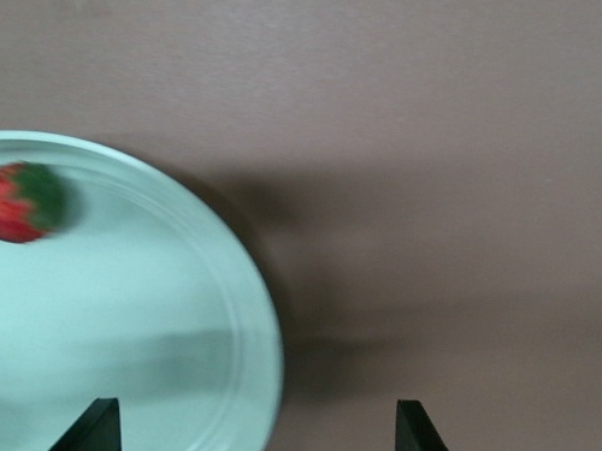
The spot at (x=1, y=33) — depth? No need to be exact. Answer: approx. 7 in
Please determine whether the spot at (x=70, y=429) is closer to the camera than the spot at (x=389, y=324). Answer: yes
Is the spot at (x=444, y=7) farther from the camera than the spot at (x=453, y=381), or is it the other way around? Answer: the spot at (x=453, y=381)
